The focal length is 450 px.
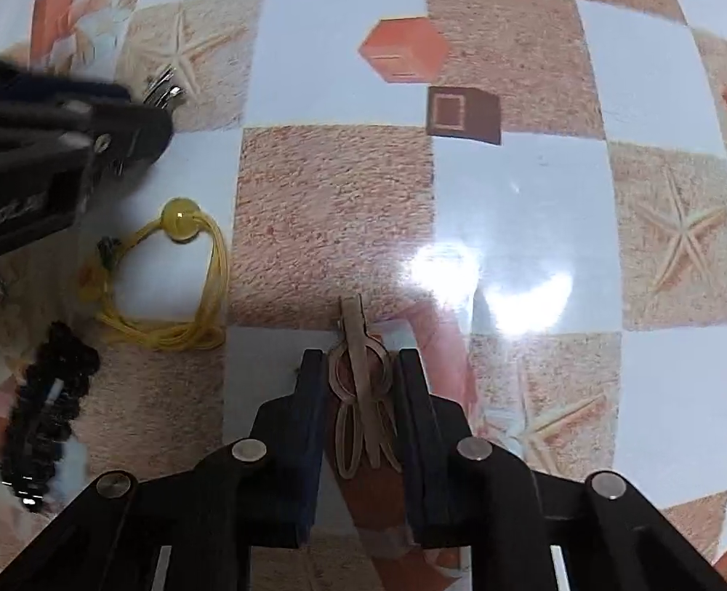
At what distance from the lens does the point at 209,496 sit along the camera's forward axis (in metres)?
0.065

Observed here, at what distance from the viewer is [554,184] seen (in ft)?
0.452

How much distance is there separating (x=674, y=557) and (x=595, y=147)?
0.440 feet

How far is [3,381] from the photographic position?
0.143m

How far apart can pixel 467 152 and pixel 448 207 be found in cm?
2.0

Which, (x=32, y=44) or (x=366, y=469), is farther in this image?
(x=32, y=44)

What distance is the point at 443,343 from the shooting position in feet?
0.448

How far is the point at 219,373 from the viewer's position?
0.140 metres

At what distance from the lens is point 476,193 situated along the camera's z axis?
0.139 m

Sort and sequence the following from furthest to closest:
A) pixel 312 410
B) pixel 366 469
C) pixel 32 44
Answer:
pixel 32 44 → pixel 366 469 → pixel 312 410

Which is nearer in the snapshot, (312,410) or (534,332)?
(312,410)

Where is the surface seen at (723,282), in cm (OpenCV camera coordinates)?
(13.8, -0.1, 13.1)

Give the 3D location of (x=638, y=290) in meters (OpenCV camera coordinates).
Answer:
(0.095, 0.000, 0.133)

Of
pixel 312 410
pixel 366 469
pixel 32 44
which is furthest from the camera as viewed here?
pixel 32 44

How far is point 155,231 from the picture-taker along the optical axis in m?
0.143

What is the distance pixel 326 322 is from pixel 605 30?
0.160 meters

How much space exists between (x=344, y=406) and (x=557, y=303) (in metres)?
0.074

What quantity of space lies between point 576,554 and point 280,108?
0.502 feet

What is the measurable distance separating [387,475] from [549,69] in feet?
0.498

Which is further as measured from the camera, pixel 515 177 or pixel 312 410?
pixel 515 177

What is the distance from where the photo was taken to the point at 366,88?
144 millimetres

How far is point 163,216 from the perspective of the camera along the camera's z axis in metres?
0.144

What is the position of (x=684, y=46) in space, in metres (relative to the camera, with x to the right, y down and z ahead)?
(0.145, -0.106, 0.137)
